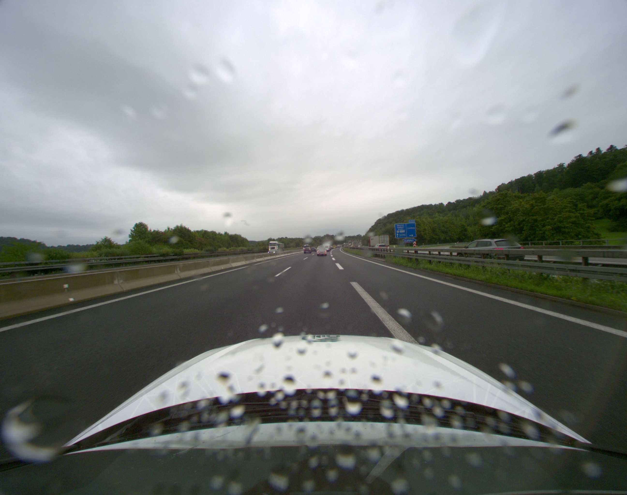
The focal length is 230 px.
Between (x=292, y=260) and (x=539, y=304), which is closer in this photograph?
(x=539, y=304)

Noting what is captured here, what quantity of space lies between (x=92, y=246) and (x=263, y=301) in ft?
248

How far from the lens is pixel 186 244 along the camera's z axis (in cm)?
7961

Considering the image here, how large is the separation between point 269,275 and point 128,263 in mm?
25018

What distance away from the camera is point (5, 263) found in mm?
18867

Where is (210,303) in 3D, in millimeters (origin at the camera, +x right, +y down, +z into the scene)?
(-3048, 1600, 6657)

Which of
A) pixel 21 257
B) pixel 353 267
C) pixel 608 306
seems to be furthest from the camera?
pixel 21 257

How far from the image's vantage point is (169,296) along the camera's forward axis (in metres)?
7.70

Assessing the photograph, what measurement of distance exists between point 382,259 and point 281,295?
20.2m

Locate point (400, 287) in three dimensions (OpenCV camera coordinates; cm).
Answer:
(297, 148, 848)

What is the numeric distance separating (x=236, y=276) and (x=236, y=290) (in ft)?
15.0

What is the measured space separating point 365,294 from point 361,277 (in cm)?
424

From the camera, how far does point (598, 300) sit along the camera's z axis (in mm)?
5543

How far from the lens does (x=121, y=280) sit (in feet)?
29.0

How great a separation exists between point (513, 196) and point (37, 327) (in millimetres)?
50467

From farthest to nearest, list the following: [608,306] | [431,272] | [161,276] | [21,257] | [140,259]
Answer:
[140,259] > [21,257] > [431,272] > [161,276] > [608,306]

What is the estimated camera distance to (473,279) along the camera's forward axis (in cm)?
984

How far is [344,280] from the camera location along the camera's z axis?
35.9 feet

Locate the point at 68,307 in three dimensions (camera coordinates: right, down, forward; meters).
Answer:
(-6.92, 1.69, 6.52)

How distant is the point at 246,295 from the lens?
25.3 feet

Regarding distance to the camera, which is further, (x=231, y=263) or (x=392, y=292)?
(x=231, y=263)

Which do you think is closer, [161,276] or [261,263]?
[161,276]

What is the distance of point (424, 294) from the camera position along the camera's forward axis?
7247 millimetres
